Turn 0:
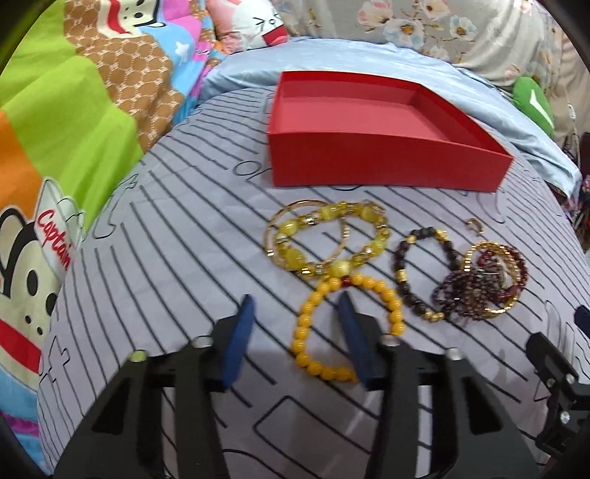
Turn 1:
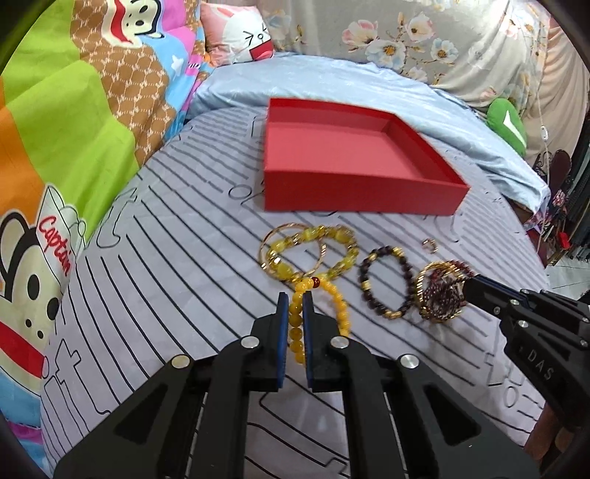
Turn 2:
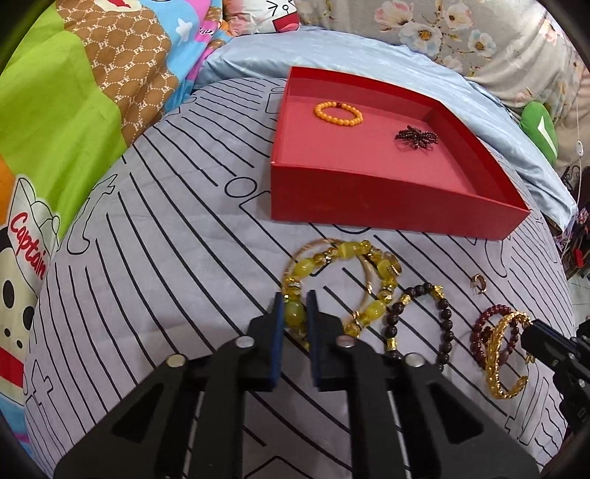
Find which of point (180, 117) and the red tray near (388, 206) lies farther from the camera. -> Point (180, 117)
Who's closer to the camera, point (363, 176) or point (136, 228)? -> Point (363, 176)
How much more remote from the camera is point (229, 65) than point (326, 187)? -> 20.4 cm
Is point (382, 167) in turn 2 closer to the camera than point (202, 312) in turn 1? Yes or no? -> No
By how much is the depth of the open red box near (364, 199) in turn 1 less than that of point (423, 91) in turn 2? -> 11.2 cm
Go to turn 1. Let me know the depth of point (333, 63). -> 83.6 cm
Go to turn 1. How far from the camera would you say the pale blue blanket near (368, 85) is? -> 57.9 cm
